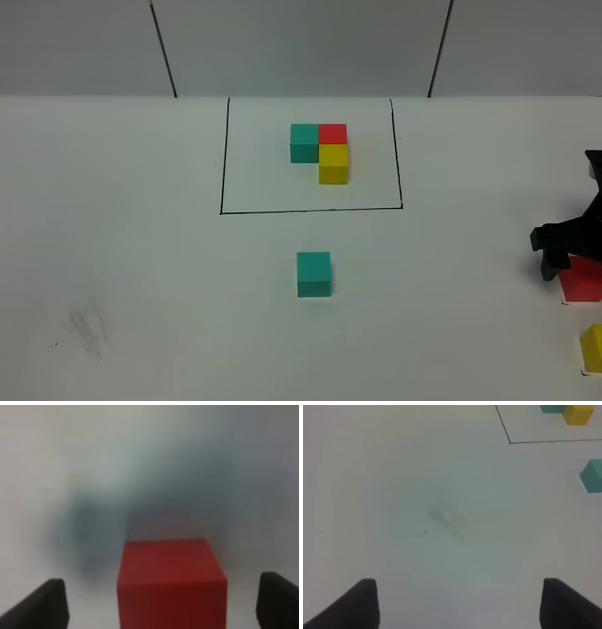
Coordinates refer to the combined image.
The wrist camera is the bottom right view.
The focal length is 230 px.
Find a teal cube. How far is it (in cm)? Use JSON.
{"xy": [592, 475], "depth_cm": 35.7}
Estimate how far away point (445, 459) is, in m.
0.395
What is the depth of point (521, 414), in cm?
48.9
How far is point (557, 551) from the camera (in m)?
0.313
